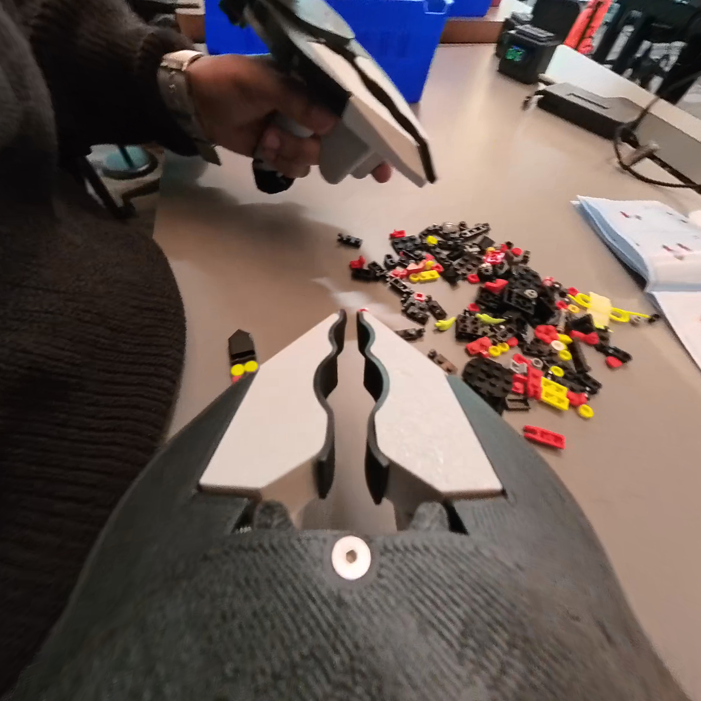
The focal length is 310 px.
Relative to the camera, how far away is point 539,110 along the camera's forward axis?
45.4 cm

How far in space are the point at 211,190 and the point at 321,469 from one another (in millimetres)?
329

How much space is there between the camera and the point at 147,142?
0.27 meters

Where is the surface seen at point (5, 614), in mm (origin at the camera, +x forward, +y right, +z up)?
(121, -128, -98)

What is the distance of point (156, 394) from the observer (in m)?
0.18

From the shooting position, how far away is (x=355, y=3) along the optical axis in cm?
34.2

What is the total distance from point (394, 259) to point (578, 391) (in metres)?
0.16

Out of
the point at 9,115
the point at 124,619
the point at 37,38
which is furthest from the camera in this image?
the point at 37,38

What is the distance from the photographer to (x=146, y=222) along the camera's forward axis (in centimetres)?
122.3

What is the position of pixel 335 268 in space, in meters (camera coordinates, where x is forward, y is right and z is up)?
(0.260, -0.012, 0.069)

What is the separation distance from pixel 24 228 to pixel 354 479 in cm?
22.4

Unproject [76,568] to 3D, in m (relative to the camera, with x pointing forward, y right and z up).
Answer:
(0.135, -0.115, -0.091)

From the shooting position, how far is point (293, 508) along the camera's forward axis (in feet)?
0.24

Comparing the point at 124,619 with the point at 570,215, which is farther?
the point at 570,215

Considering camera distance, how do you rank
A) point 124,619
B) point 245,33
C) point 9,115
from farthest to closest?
point 245,33
point 9,115
point 124,619

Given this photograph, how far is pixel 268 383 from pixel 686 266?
36.1 cm

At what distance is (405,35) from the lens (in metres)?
0.37

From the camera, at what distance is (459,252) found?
27.2cm

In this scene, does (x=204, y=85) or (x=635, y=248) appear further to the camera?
(x=635, y=248)

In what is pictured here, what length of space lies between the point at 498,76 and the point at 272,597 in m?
0.74

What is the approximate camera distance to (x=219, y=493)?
0.211 ft

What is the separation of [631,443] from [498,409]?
0.271 ft

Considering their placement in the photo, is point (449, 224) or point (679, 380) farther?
point (449, 224)
